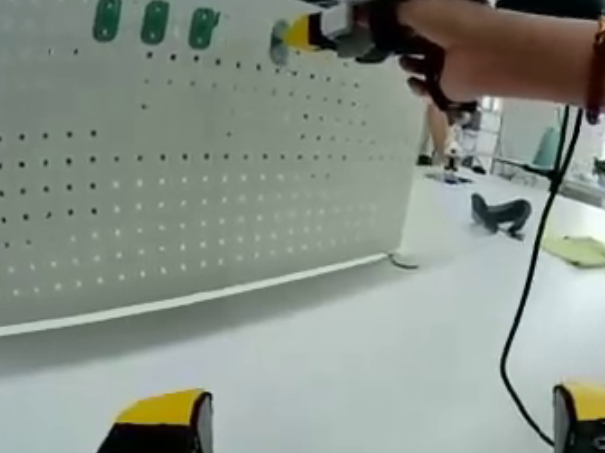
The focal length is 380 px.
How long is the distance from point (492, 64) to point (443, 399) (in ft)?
0.981

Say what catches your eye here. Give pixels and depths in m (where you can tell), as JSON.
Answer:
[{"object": "black cable", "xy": [528, 278]}, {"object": "white perforated mounting plate", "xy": [150, 161], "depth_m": 0.375}]

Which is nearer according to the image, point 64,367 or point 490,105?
point 64,367

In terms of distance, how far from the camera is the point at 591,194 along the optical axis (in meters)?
2.558

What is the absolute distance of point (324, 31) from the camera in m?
0.266

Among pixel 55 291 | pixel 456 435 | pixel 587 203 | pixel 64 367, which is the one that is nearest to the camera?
pixel 456 435

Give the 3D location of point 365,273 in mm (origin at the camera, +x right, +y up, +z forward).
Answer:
(98, -74, 592)

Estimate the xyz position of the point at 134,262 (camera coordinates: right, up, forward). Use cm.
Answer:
(-19.0, -4.0, 39.8)

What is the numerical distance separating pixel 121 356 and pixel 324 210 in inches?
13.12

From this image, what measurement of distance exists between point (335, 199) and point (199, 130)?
22.9 centimetres

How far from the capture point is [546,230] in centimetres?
96.7

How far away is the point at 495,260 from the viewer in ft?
2.271

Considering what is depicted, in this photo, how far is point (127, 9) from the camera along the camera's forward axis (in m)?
0.299

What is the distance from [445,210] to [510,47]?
3.083 feet

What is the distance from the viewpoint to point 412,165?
62.5 centimetres

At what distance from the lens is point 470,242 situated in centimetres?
78.8

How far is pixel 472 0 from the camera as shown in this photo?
0.207 m

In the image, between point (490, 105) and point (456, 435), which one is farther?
point (490, 105)
